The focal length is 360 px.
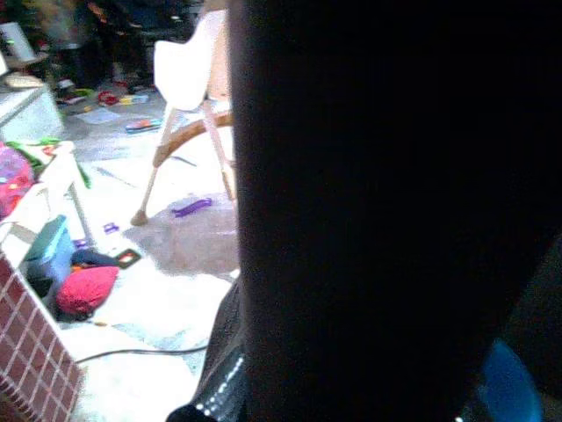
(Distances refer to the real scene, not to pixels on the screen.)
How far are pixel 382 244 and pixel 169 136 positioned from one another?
1184 millimetres

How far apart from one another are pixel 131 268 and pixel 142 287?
0.337 ft

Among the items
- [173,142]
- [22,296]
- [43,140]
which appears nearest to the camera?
[22,296]

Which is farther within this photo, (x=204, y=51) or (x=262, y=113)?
(x=204, y=51)

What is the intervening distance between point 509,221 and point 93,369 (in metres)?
1.084

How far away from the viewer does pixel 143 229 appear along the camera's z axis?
137.4cm

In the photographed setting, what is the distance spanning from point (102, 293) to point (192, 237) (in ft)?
1.183

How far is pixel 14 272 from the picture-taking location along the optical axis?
68.6cm

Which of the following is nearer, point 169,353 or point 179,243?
point 169,353

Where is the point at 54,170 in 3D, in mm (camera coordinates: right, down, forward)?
(-611, -93, 959)

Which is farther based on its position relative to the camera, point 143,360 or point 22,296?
point 143,360

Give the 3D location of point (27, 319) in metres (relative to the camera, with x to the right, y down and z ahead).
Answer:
(-0.502, 0.227, 0.704)

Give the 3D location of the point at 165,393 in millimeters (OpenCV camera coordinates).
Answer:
(-282, 458, 862)

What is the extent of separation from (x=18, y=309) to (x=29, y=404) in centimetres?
18.2

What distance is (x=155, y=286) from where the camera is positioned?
1.138m

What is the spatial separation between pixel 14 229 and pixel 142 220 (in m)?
0.621

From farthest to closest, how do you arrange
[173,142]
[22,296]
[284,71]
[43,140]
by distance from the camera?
1. [173,142]
2. [43,140]
3. [22,296]
4. [284,71]

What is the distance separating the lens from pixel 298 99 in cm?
5.5

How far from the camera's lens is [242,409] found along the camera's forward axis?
2.61 inches

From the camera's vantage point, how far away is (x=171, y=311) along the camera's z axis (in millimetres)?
1054

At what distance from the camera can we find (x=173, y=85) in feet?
3.242

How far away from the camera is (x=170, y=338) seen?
3.215 feet

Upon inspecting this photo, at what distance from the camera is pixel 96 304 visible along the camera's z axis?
1.045 meters
